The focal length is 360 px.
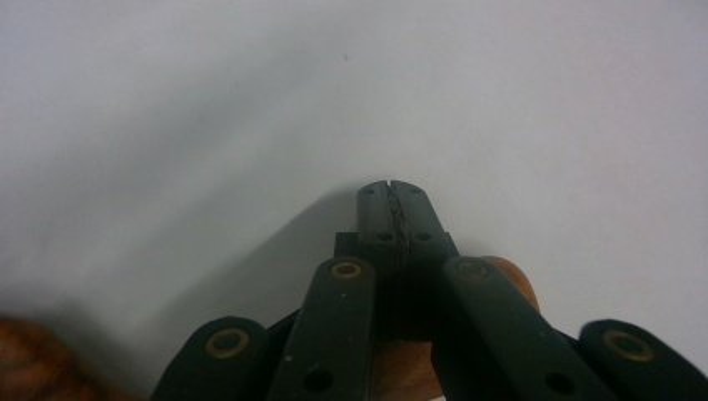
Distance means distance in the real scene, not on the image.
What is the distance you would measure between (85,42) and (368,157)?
0.296ft

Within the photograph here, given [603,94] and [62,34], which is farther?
[603,94]

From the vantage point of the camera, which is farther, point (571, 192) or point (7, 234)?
point (571, 192)

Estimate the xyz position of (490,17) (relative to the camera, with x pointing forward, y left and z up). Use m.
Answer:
(0.135, -0.051, 0.069)

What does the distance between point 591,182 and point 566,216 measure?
0.68 inches

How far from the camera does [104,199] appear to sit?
9.9cm

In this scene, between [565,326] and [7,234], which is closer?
[7,234]

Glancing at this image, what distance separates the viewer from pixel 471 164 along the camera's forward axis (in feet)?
0.399

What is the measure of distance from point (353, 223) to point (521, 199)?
59mm

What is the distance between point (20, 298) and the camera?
9.1 centimetres

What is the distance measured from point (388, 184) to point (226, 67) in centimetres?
6.2

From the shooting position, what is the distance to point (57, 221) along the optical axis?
0.096 m

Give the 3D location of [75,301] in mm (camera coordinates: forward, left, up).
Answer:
(93, 72, -26)

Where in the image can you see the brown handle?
[511, 279]

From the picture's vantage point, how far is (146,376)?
0.093 m

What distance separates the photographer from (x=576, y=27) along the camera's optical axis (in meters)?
0.142

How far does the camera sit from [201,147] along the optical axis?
0.349ft

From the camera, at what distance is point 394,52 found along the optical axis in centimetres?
12.4
